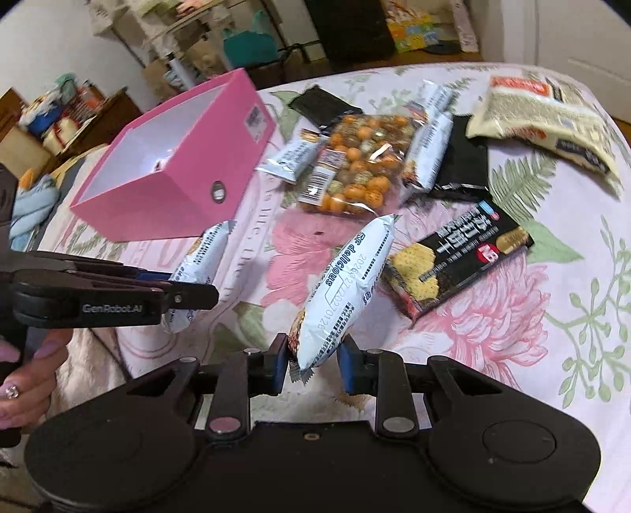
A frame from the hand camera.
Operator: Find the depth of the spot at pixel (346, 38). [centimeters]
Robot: 114.8cm
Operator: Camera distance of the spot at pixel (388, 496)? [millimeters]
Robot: 38mm
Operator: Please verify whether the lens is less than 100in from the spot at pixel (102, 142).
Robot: Yes
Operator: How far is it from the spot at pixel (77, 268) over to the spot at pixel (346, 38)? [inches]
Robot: 63.1in
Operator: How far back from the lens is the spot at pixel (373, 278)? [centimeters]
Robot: 14.0cm
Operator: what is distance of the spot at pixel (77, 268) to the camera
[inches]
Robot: 6.2in
